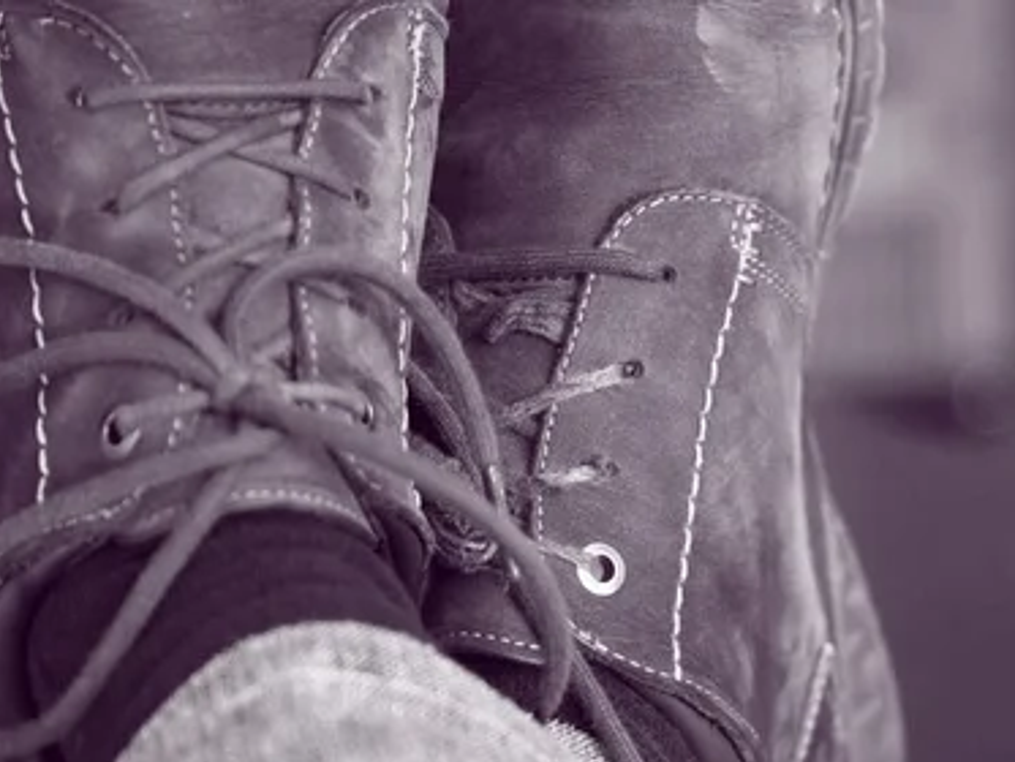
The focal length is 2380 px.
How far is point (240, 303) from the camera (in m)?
0.501
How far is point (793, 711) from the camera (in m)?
0.604
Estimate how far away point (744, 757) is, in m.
0.563
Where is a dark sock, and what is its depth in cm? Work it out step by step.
Pixel: (200, 619)
Opposite edges: (34, 689), (371, 548)
Apparent size = √((371 - 34)² + (689 - 548)²) = 365 px
True size ≈ 7.2 cm
Depth = focal length × true size / apparent size = 2380 × 7.2 / 365 = 46.9 cm
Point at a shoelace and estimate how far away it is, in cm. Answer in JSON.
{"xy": [205, 393], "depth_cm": 49.3}
